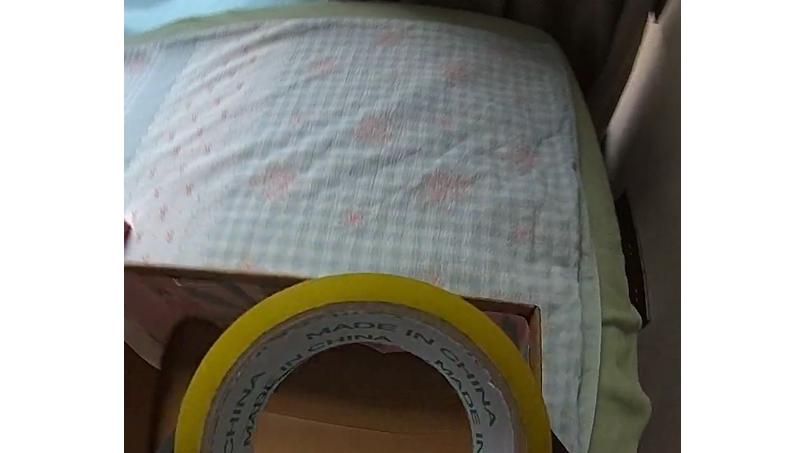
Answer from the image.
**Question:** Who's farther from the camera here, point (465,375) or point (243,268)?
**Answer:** Point (243,268)

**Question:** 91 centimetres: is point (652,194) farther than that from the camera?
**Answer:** No

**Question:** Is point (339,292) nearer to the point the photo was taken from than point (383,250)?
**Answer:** Yes

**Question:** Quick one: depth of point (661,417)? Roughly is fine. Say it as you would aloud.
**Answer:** Forty centimetres

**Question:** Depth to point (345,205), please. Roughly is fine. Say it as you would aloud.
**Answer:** Thirty-nine centimetres

